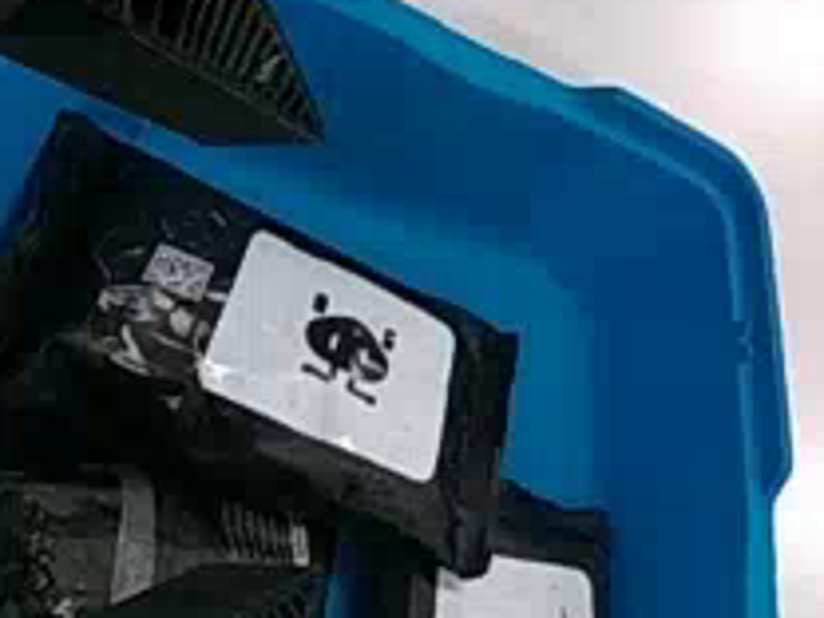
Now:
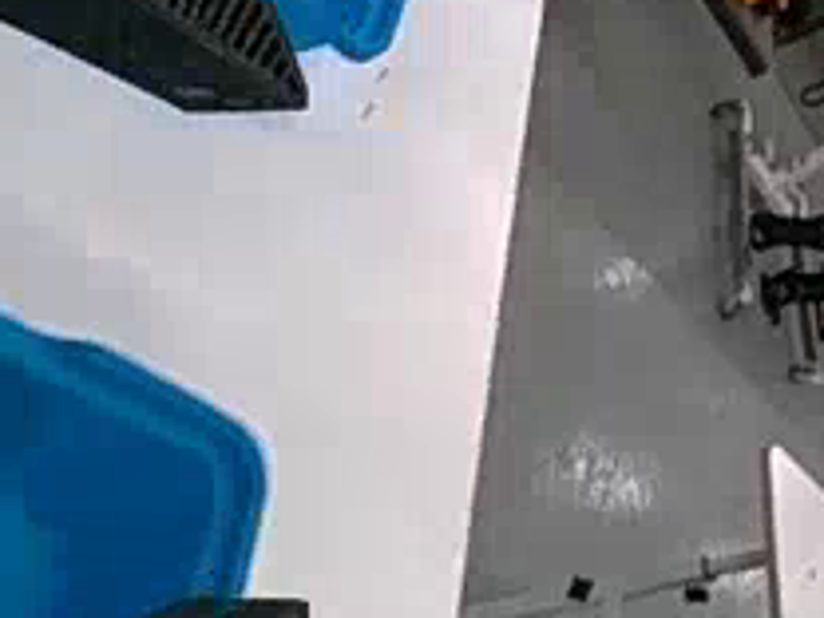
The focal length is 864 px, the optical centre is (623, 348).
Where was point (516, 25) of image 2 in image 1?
out of view
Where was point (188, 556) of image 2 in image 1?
[717, 282]
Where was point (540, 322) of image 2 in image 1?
hidden
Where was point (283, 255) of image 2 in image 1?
[658, 15]
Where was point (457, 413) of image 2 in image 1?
out of view
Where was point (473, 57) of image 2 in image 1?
out of view
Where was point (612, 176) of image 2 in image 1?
out of view
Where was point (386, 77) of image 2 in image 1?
out of view
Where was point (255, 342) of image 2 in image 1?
[661, 104]
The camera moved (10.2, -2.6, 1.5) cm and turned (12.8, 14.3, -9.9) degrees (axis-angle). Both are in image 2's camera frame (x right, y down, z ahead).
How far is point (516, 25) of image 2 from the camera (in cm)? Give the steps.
Match in image 1: out of view, so can't triangulate
Estimated depth ≈ 74.2 cm
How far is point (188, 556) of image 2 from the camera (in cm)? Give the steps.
Match in image 1: (717, 282)
Lens distortion: small
Without the rotation = (717, 282) rotated by (-12.8, -14.3, 9.9) degrees = (493, 475)
Parallax in x = 493 − 188 = 305 px
Pixels from centre = 493 − 623 = -130 px
Depth = (focal length × move right − pixels from centre × move ahead) ÷ parallax = (864 × 10.2 − (-130) × 1.5) ÷ 305 = (8812.8 − (-195)) ÷ 305 = 9007.8 ÷ 305 = 29.5 cm
